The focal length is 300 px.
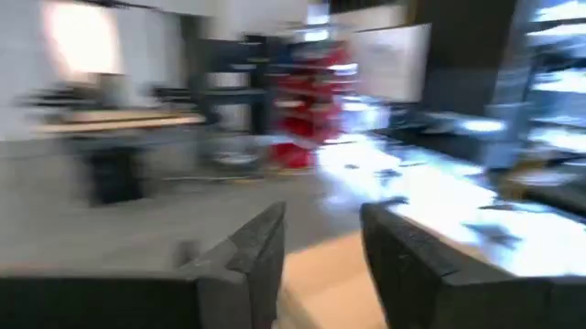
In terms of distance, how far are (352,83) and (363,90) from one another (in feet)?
0.54

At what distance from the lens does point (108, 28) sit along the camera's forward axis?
10.898 ft

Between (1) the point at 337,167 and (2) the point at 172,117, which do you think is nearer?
(2) the point at 172,117

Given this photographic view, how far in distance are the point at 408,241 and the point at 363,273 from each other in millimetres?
462

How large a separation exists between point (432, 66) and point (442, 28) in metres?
0.36

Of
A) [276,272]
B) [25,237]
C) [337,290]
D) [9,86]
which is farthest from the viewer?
[9,86]

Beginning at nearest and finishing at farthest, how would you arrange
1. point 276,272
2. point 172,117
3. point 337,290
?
point 276,272, point 337,290, point 172,117

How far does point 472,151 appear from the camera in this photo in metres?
2.11

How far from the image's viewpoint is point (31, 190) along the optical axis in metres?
2.96

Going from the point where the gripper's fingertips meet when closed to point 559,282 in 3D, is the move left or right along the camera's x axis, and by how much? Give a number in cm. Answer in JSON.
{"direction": "right", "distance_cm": 2.1}

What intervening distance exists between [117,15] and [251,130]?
207.0 centimetres

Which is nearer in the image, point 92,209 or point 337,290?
point 337,290

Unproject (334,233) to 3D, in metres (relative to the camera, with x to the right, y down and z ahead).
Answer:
(0.330, 0.564, 2.519)

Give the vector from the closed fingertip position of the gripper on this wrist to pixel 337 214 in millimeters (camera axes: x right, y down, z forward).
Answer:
(388, 432, 2729)

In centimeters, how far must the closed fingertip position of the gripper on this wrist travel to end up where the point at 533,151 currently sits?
122.5

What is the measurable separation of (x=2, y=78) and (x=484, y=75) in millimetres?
5362

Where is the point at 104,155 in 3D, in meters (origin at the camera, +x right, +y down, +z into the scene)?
(-1.718, -0.103, 2.642)

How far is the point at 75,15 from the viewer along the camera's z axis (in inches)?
124.92

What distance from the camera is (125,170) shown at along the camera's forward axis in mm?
2770

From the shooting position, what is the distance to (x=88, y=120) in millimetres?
2567

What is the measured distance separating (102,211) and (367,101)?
3074 mm

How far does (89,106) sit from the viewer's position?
2857 millimetres

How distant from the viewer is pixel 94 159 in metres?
2.62

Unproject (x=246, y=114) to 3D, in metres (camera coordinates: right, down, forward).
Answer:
(-0.695, -0.745, 4.200)

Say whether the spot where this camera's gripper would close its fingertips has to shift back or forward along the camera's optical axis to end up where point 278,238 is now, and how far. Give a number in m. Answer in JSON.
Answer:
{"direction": "back", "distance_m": 0.023}

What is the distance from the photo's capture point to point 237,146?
14.249 feet

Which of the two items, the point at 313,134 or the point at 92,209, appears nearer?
the point at 92,209
